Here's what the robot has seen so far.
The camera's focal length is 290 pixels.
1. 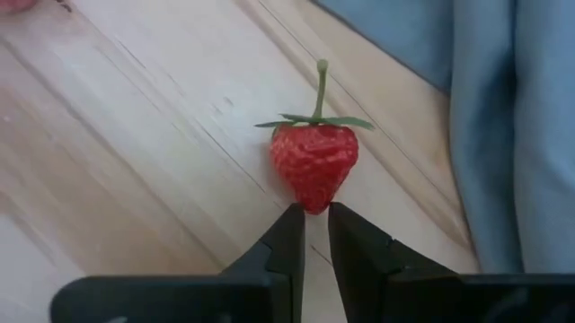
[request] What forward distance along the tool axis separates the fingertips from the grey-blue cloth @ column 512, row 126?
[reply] 2.7cm.
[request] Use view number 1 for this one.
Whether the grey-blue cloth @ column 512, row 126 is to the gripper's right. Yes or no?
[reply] Yes.
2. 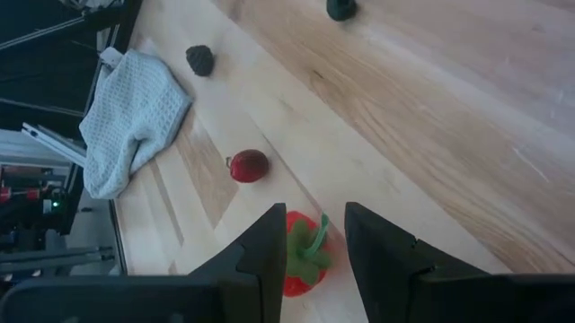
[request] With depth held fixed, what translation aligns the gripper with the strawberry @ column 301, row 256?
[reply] 0.5cm left, 2.8cm down.
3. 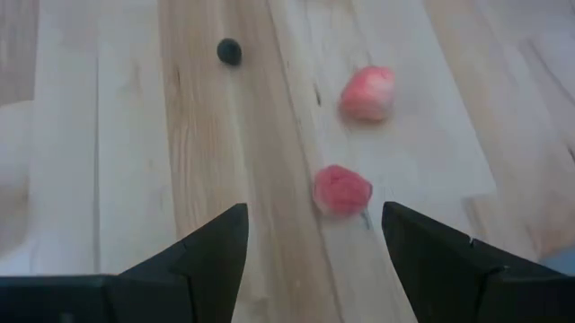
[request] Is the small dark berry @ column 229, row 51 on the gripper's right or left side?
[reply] Left.
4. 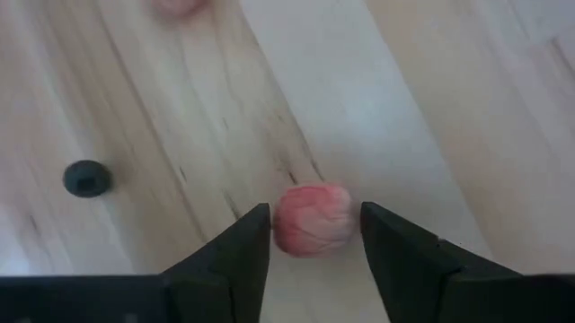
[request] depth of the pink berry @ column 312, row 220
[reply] 9.1cm.
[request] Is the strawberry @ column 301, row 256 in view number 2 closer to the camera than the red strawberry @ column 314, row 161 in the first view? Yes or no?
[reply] No.
